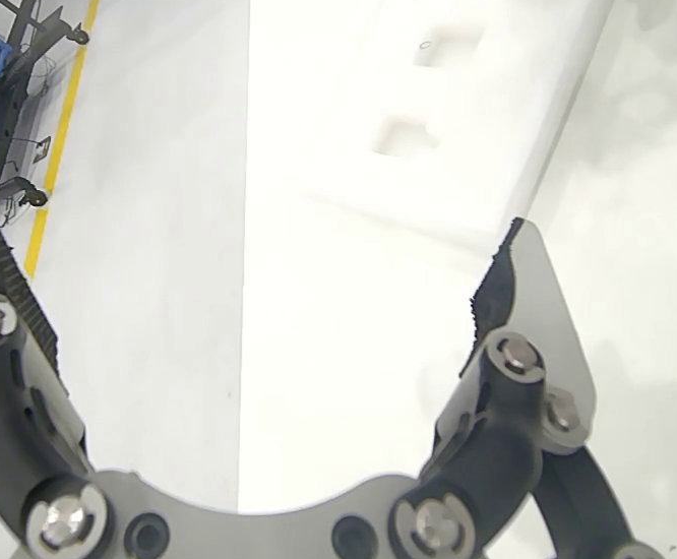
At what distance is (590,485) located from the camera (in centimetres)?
9.0

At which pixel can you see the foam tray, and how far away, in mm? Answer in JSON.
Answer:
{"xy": [343, 107], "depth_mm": 437}

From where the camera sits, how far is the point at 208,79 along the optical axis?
162.7 cm

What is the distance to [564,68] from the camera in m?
0.376

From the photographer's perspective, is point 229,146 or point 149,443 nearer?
point 149,443

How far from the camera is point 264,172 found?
493mm

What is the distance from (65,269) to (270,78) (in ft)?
4.957

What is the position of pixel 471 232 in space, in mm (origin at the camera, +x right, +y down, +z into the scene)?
(92, -34, 358)

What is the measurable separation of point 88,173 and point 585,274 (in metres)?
1.939

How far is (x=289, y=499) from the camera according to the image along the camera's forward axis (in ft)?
1.263

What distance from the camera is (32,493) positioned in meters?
0.065

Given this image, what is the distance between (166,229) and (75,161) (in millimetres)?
810

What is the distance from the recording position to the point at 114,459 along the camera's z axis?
1.308 metres

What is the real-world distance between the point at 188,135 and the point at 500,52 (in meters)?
1.403

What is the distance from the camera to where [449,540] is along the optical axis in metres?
0.064

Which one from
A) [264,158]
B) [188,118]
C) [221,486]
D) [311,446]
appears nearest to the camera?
[311,446]

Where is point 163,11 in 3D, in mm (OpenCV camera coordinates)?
(-785, -1216, 1975)

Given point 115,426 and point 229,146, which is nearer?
point 115,426
